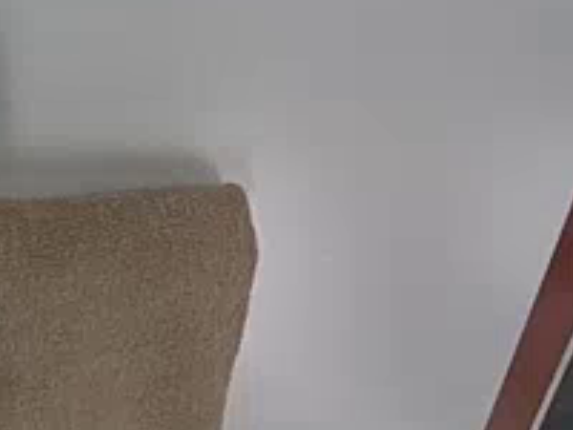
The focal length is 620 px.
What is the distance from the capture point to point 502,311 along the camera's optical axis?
555 mm

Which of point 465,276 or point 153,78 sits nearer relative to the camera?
point 153,78

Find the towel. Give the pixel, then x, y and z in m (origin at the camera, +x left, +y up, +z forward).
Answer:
(67, 345), at (0.093, -0.055, 0.252)

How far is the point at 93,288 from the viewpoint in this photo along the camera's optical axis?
9.84 inches

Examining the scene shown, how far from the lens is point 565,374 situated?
10.574 feet

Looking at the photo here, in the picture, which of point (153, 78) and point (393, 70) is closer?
point (153, 78)

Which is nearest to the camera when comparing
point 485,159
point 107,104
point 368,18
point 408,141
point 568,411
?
point 107,104

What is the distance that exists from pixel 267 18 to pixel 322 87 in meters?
0.050

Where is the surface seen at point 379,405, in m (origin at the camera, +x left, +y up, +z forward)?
(-0.072, -0.150, 0.487)

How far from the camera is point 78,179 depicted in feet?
0.826

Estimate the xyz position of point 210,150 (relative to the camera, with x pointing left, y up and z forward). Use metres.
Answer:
(0.036, 0.030, 0.288)

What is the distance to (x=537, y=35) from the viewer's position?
1.362 ft

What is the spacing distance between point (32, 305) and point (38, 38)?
10.1 centimetres

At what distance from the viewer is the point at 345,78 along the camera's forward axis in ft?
1.063

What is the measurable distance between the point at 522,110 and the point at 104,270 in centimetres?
31.4

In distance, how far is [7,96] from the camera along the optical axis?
22.0 centimetres

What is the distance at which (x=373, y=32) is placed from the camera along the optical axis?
0.325 metres
